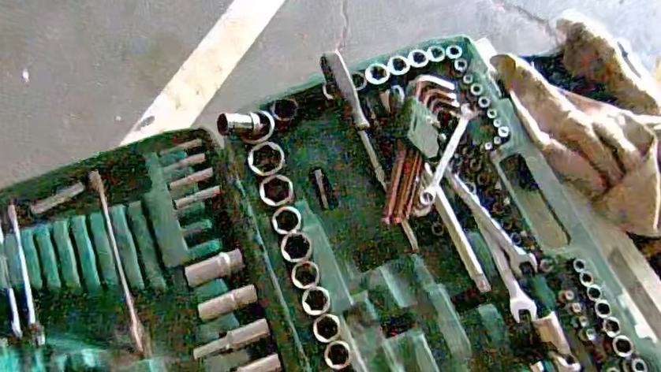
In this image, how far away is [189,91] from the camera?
4.626 feet

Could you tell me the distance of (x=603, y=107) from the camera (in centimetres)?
54.6

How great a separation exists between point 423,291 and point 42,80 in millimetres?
1365

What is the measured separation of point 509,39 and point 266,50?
0.703 metres

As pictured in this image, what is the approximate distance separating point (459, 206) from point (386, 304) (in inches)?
5.05

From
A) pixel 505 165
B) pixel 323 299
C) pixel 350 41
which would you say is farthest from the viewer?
pixel 350 41

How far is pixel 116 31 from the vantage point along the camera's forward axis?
4.979 ft

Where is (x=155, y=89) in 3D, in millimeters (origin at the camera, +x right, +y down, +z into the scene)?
(-524, -290, 1490)

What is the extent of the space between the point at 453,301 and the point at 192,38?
1.306 metres

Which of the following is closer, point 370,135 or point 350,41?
point 370,135

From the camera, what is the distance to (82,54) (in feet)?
4.832

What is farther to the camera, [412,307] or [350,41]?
[350,41]

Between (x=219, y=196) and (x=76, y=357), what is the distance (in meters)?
0.204

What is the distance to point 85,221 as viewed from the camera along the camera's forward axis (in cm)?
51.8

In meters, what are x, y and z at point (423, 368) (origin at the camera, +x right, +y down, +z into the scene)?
(0.089, 0.174, 0.473)

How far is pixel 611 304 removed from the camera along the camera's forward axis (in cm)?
47.5

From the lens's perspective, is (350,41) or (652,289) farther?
(350,41)

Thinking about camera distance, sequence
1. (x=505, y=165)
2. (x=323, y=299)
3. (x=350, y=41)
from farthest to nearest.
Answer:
(x=350, y=41)
(x=505, y=165)
(x=323, y=299)

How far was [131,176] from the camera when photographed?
20.93 inches

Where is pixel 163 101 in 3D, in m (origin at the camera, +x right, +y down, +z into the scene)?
(-0.471, -0.239, 1.404)

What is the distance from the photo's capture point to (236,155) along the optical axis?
532mm

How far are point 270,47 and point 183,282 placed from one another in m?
1.070

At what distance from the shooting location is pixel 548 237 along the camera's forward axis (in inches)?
19.87
